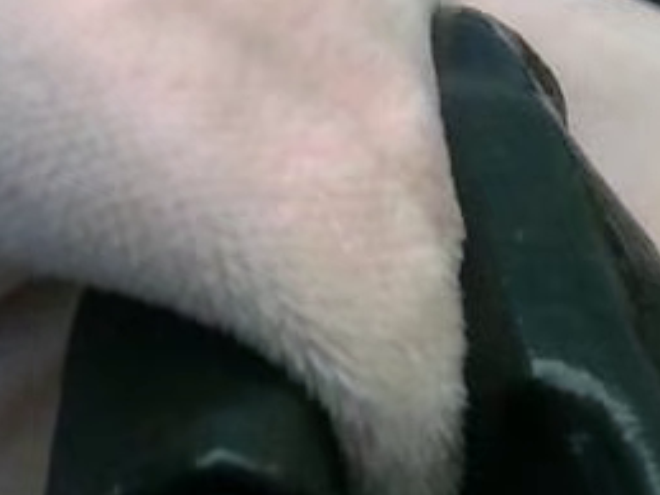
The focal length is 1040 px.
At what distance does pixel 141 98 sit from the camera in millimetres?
54

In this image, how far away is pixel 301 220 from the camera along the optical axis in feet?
0.181

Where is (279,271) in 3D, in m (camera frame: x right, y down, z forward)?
(-0.003, 0.001, 0.054)

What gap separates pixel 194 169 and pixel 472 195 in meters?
0.017

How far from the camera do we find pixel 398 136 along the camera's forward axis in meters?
0.061

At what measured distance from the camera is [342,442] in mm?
57

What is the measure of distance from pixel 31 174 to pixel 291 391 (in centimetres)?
1.8

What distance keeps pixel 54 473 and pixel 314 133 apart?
2.3 cm

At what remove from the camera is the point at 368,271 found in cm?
5.6

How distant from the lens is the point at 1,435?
77 millimetres

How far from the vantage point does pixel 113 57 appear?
55 millimetres

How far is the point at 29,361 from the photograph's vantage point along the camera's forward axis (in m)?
0.071

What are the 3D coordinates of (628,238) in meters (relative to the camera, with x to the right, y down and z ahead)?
(0.017, -0.001, 0.065)

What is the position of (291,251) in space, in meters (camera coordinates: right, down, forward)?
(-0.002, 0.000, 0.055)

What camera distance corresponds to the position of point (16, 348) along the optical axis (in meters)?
0.071
